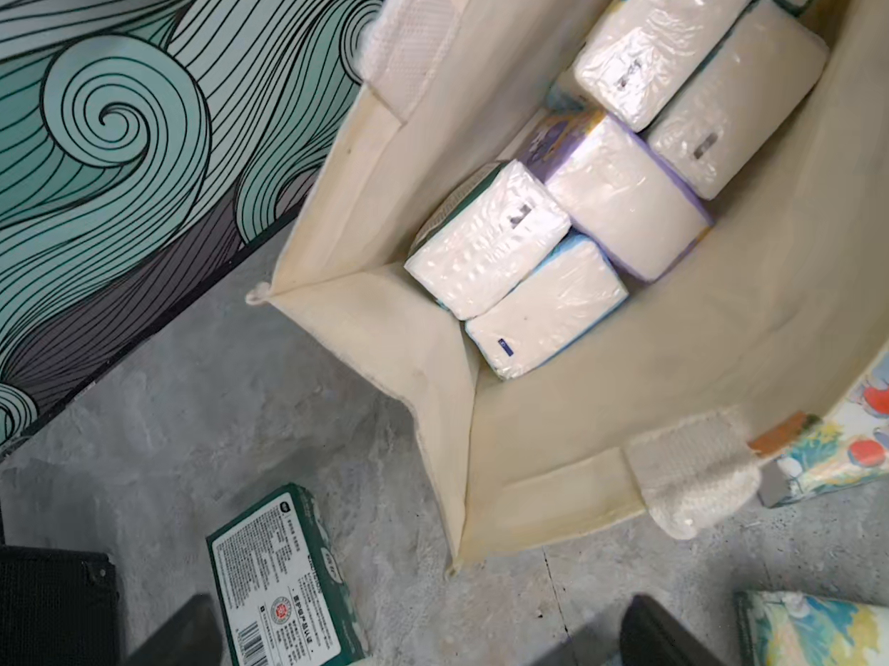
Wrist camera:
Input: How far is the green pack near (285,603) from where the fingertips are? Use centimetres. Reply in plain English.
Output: The green pack near (285,603) lies roughly 32.5cm from the fingertips.
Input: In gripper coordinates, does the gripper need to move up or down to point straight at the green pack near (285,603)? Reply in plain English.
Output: In the gripper's own frame, pointing straight at the green pack near (285,603) requires the gripper to move down.
